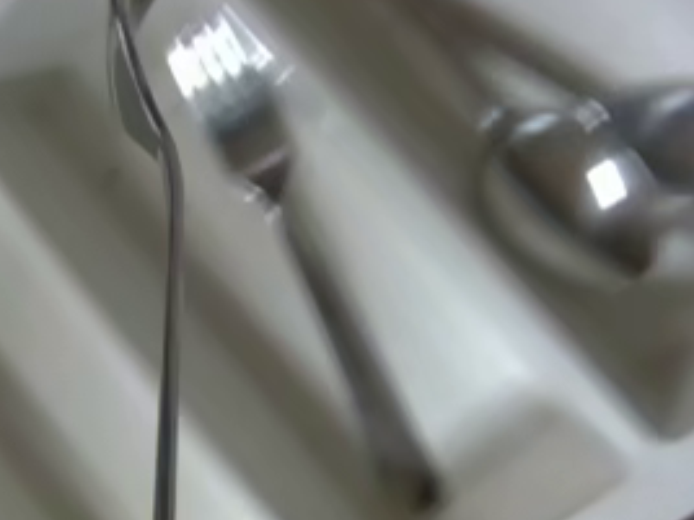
<question>The point at (x=420, y=205) is how far from the camera (centimetres)? Number only.</question>
<answer>26.4</answer>
<question>The point at (x=301, y=404) is how far from the camera (centimetres)? Number only.</question>
<answer>31.2</answer>
<question>The point at (x=519, y=366) is how far from the camera (centimetres)? Number only.</question>
<answer>30.3</answer>
